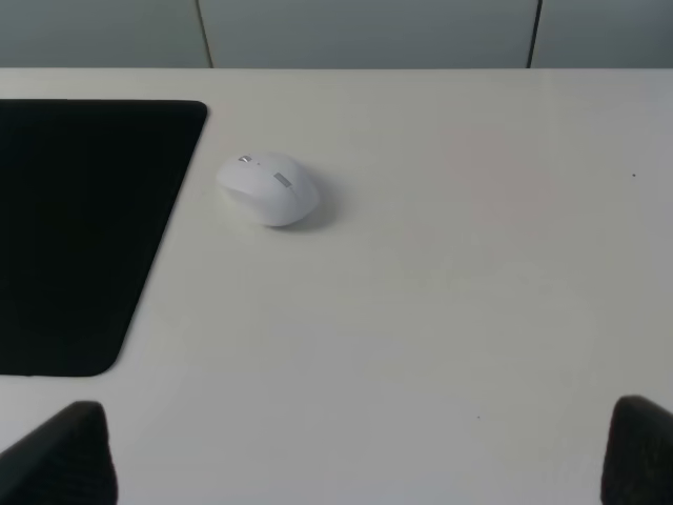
The mouse at (x=268, y=187) appears at a camera distance of 503 millimetres.
The spot at pixel (x=248, y=404) and the spot at pixel (x=467, y=48) differ in depth, and the closer of them is the spot at pixel (x=248, y=404).
The depth of the spot at pixel (x=151, y=271) is 483 millimetres.
The distance from the camera to the spot at pixel (x=606, y=400) comes out to 410 millimetres.
